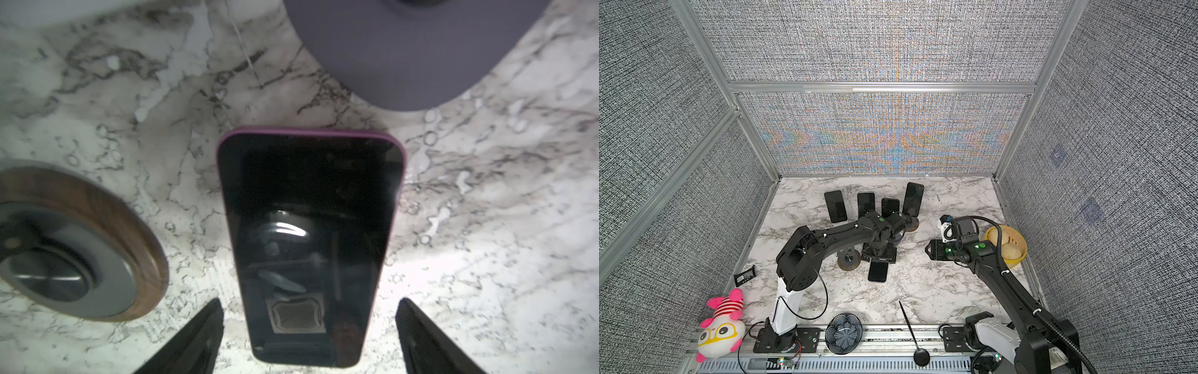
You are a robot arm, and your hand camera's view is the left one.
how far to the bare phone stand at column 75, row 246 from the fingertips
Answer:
Distance is 11.2 centimetres.
